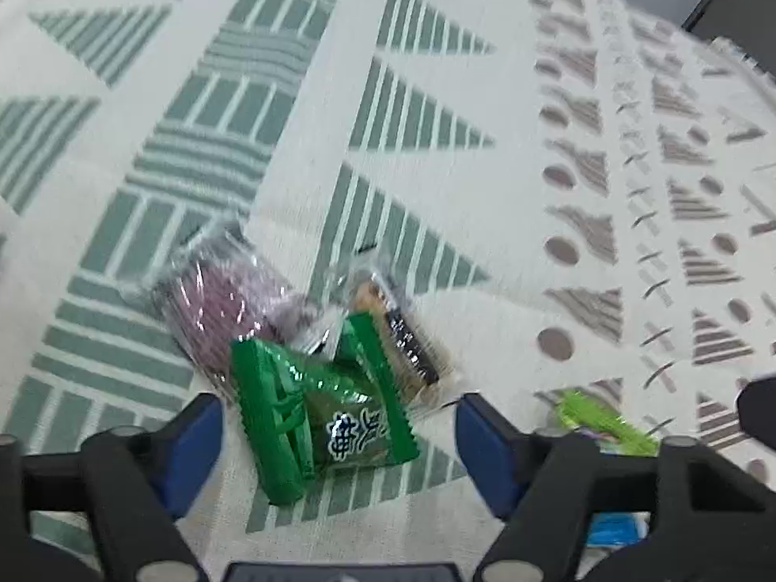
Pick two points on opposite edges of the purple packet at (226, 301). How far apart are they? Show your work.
True size ≈ 3.8 cm
Edges: (177, 342), (270, 266)
Size in the image = √((270 - 177)² + (342 - 266)²) = 120 px
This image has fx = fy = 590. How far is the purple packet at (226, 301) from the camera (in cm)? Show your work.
Distance from the camera = focal length · true size / size in the image = 590 · 3.8 / 120 = 18.7 cm
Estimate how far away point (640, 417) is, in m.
0.216
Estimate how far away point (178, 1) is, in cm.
28.6
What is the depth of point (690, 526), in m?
0.062
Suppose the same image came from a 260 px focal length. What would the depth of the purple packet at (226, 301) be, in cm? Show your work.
Distance from the camera = focal length · true size / size in the image = 260 · 3.8 / 120 = 8.2 cm
